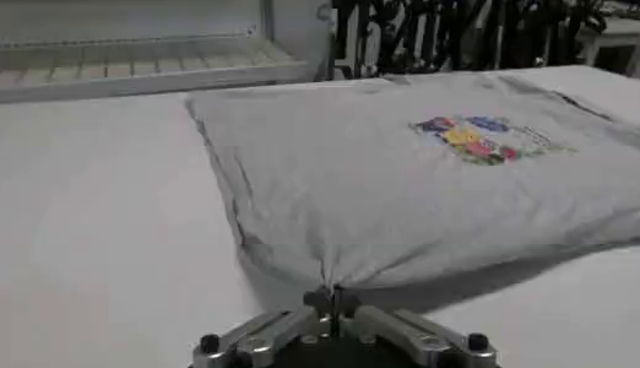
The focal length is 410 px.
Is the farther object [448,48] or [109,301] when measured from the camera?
[448,48]

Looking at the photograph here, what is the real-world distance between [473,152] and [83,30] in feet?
3.80

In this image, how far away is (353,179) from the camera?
0.41 meters

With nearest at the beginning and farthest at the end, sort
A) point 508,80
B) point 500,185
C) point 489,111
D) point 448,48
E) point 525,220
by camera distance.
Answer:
point 525,220
point 500,185
point 489,111
point 508,80
point 448,48

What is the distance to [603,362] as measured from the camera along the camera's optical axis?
0.24m

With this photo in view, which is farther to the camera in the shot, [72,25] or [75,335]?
[72,25]

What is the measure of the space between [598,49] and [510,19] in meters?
0.45

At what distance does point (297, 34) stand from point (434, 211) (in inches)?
46.84

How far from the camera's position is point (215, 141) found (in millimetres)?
472

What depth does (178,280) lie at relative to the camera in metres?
0.29

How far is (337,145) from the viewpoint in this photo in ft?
1.56

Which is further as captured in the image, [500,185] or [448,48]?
[448,48]

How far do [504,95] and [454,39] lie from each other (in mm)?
927

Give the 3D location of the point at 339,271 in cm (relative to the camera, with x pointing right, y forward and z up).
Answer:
(1.3, 27.7, -6.0)

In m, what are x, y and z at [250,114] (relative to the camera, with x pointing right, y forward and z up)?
(-0.094, 0.551, 0.094)

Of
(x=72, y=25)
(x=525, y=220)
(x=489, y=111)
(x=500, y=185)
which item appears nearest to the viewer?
(x=525, y=220)

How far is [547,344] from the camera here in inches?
9.98

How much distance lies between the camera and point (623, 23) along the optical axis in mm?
1645

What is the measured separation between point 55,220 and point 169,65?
2.541ft

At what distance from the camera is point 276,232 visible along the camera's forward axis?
322mm

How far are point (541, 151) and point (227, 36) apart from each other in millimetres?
1082

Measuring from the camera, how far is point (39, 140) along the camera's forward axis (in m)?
0.47

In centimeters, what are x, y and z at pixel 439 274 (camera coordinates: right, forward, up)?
(8.5, 29.0, -6.5)
